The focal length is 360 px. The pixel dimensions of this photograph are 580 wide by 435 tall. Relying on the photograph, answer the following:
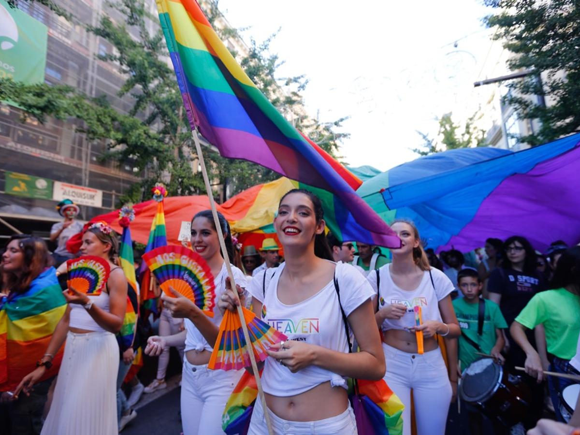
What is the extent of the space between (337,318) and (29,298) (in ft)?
9.89

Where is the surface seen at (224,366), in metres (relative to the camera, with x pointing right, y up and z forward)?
(-0.33, -0.75, 1.79)

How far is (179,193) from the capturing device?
14.2 meters

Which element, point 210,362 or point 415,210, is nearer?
point 210,362

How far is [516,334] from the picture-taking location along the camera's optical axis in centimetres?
309

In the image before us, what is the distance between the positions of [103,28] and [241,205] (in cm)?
981

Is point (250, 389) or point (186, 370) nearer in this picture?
point (250, 389)

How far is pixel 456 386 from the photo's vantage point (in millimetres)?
3231

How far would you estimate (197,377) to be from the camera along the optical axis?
2.31 meters

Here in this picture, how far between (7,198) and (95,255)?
9492 millimetres

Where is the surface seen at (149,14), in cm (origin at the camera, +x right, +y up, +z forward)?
(-542, 781, 1362)

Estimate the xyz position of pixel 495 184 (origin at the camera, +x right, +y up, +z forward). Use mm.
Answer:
(2704, 437, 4750)

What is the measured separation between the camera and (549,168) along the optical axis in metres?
4.38

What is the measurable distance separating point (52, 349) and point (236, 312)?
2.14 m

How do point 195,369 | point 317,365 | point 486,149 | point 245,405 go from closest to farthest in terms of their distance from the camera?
1. point 317,365
2. point 245,405
3. point 195,369
4. point 486,149

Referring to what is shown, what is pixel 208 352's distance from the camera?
2.34 meters

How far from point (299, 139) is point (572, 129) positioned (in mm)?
5809

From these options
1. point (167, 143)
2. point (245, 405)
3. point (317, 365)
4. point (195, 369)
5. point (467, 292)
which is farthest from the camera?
point (167, 143)

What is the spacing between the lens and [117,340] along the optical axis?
3.37m

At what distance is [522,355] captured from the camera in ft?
12.4

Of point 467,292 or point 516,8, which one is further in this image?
point 516,8

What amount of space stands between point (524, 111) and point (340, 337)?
7.37 metres

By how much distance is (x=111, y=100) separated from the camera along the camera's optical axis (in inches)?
538
